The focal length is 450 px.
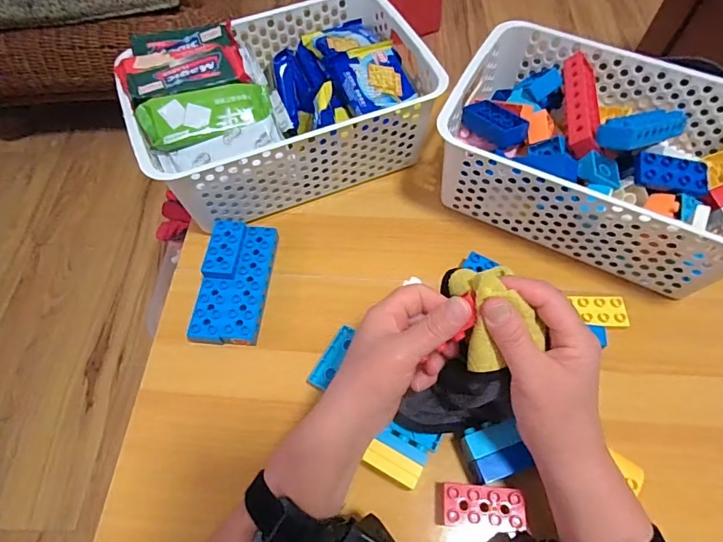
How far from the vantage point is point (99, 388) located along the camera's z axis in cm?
90.6

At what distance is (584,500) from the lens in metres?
0.289

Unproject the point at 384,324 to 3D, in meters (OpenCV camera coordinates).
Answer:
(0.016, 0.040, 0.327)

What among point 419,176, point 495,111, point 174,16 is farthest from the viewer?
point 174,16

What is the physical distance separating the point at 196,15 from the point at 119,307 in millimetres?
709

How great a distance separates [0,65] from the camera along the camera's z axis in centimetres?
109.0

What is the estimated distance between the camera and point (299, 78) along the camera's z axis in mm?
525

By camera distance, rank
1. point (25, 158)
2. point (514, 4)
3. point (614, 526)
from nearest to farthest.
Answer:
point (614, 526) → point (25, 158) → point (514, 4)

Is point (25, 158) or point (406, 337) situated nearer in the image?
point (406, 337)

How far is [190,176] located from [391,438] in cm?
29.3

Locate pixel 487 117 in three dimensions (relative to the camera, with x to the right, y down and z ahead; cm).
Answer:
(13.0, -15.7, 46.3)

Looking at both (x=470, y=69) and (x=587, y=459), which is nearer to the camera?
(x=587, y=459)

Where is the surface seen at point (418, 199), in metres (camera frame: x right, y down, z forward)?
(0.066, -0.083, 0.522)

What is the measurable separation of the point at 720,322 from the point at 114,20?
126.7 cm

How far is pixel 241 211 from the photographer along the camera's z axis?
48.5cm

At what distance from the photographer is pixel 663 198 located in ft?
1.378

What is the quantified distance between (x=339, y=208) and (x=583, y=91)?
276 mm

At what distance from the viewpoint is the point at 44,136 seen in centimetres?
139.6

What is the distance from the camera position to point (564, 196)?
0.405 meters

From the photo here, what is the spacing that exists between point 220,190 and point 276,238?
0.079 m

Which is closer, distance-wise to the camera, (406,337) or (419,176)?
(406,337)

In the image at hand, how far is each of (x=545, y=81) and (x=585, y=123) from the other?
0.088 meters

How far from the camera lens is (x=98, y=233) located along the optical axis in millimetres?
1129
